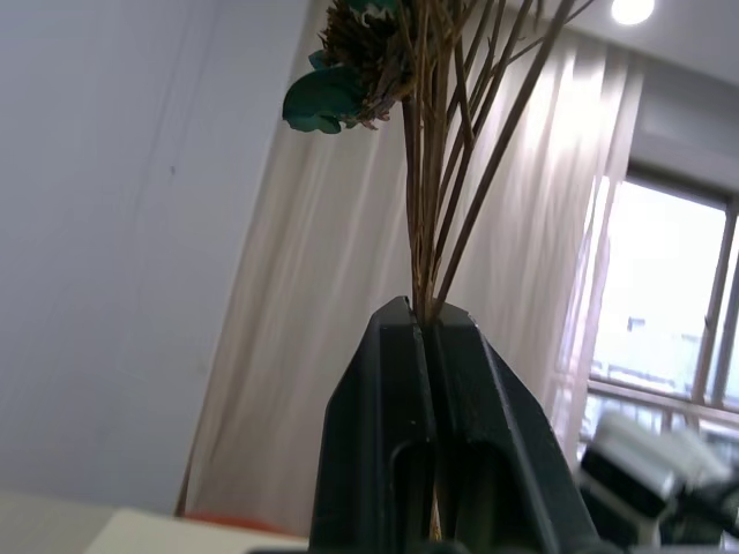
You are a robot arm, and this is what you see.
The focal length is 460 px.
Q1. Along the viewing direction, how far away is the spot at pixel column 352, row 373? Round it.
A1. 0.07 metres

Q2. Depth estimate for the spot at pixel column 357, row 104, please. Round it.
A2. 0.11 metres

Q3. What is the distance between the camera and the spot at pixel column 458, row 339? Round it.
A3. 0.08 metres

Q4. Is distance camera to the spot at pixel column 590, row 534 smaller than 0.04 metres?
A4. no

